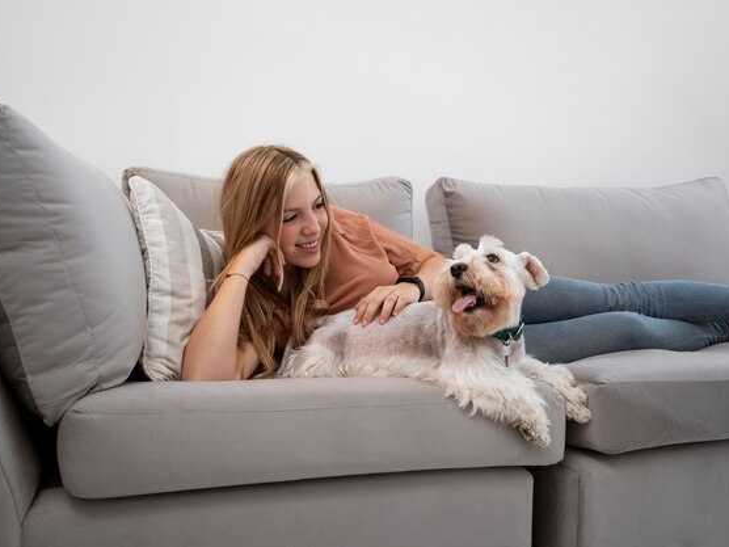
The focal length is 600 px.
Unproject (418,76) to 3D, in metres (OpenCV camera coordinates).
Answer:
(0.25, -0.90, 2.75)

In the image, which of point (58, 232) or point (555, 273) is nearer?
point (58, 232)

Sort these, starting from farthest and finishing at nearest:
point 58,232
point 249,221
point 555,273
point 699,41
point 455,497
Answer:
1. point 699,41
2. point 555,273
3. point 249,221
4. point 455,497
5. point 58,232

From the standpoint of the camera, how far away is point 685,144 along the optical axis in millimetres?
3165

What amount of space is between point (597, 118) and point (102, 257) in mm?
2592

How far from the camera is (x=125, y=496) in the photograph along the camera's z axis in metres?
1.17

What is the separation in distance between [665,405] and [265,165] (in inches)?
46.7

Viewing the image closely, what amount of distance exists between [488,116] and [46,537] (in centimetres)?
244

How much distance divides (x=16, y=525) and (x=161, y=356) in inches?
17.1

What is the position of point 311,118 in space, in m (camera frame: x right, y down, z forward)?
(-0.23, -0.67, 2.59)

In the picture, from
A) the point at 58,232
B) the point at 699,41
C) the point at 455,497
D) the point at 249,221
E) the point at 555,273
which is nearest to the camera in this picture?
the point at 58,232

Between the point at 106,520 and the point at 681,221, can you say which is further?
the point at 681,221

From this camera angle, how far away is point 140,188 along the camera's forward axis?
1538 millimetres

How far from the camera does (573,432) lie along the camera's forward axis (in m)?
1.52

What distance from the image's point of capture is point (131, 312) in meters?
1.28

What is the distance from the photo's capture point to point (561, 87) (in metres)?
2.95

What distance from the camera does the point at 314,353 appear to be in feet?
5.38

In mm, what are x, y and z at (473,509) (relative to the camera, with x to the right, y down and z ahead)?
(247, 532, 1349)

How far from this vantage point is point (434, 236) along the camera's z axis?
2.47 m

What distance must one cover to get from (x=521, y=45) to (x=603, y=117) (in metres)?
0.57

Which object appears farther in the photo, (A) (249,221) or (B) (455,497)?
(A) (249,221)

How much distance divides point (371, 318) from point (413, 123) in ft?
4.54

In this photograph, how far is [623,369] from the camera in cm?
152
